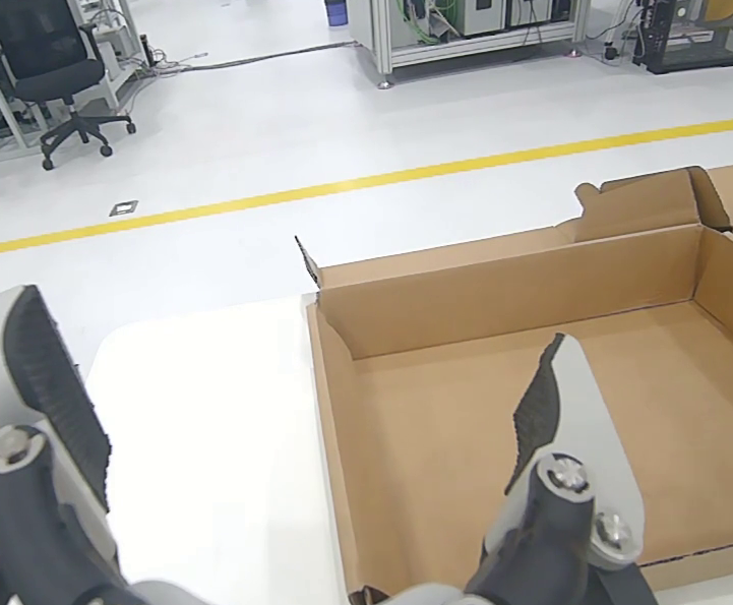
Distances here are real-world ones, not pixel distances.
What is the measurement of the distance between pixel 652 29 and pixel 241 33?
3.156 m

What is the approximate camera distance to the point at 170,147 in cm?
264.3

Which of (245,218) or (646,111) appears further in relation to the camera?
(646,111)

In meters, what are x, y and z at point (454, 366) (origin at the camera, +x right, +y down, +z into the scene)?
(0.069, 0.050, 0.396)

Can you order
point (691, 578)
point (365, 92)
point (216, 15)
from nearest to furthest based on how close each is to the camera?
point (691, 578)
point (365, 92)
point (216, 15)

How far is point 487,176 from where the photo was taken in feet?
6.804

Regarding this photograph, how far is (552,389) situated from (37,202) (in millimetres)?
2889

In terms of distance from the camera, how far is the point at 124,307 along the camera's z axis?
1.635 meters

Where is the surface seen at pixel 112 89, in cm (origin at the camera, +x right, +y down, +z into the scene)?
(-169.9, -144.1, 304.8)

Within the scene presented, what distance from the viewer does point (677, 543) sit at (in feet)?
0.928

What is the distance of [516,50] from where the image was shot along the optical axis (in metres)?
3.218

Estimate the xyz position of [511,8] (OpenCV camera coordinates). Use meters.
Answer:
(0.844, -1.710, 2.936)

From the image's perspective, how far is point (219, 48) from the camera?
157.42 inches

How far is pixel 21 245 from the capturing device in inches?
79.29

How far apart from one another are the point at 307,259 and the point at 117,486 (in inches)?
9.19

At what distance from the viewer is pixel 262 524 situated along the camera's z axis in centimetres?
31.1

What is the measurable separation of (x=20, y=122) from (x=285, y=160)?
7.420ft

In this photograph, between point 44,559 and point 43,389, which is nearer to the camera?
point 44,559

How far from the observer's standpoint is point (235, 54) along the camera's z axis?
380.7 cm

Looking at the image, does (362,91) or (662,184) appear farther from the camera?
(362,91)

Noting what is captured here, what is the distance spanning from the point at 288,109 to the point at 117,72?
1473 mm

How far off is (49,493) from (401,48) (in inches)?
130.88

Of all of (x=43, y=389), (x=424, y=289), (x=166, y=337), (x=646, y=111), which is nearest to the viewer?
(x=43, y=389)
